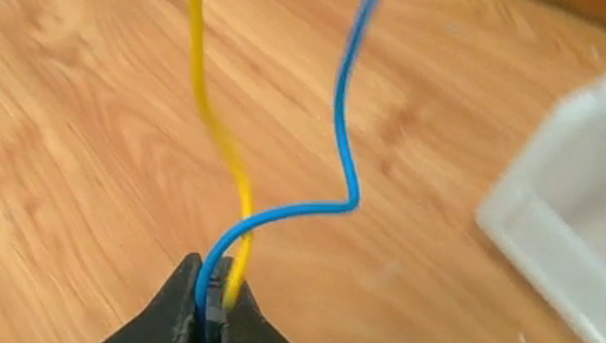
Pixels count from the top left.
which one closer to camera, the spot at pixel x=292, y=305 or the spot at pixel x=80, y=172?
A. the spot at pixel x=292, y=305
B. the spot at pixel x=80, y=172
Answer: A.
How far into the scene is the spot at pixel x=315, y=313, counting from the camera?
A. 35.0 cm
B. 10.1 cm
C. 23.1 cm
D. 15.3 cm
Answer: A.
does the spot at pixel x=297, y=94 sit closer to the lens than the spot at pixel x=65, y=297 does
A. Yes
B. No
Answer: B.
